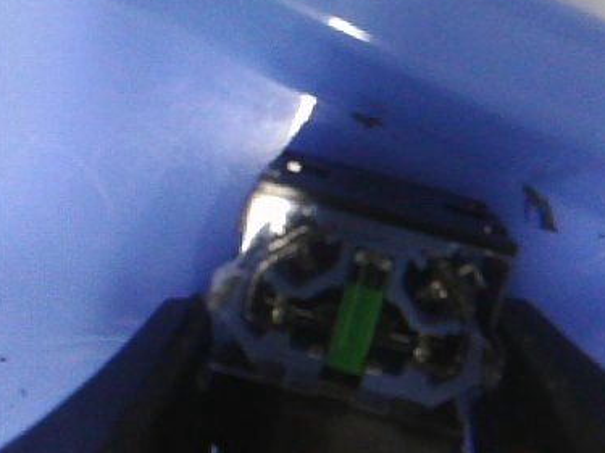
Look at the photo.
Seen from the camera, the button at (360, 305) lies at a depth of 0.10 metres.
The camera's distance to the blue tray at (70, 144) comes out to 0.13 metres.
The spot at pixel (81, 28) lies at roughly 0.13 metres from the camera.
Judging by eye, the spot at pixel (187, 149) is 0.13 metres from the camera.
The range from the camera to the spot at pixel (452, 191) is 0.12 metres.
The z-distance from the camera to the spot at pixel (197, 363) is 0.11 metres.
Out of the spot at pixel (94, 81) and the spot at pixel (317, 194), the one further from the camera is the spot at pixel (94, 81).
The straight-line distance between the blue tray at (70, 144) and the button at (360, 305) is 0.06 metres.
